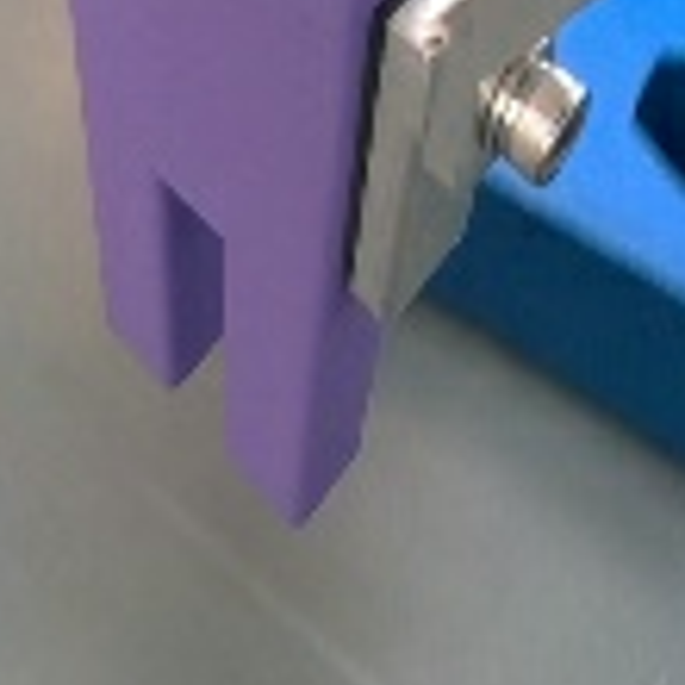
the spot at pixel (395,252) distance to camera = 5 in.
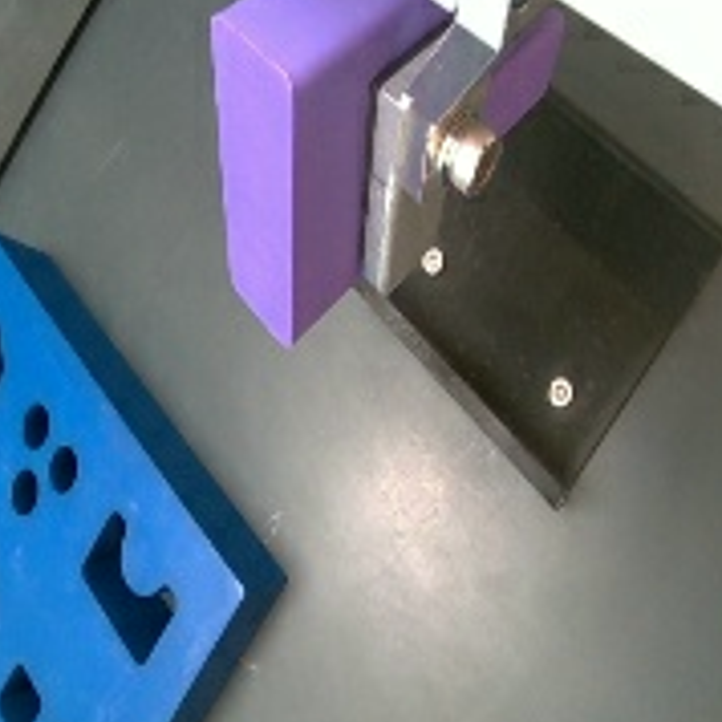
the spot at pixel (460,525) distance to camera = 12 in.
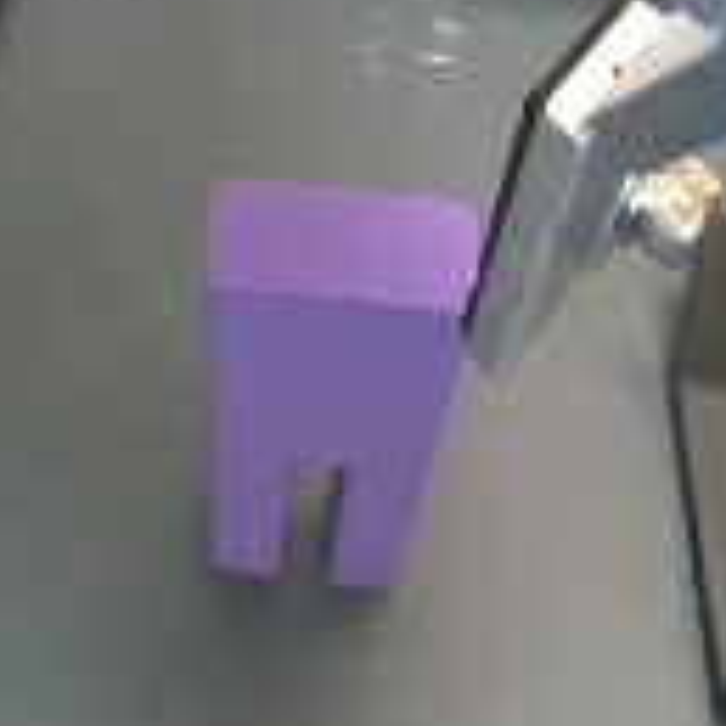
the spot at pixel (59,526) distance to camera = 10 in.
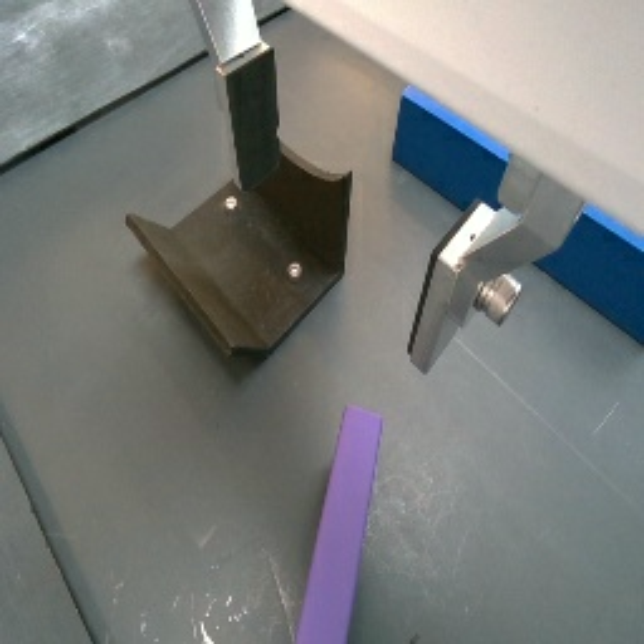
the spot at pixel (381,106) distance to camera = 16 in.
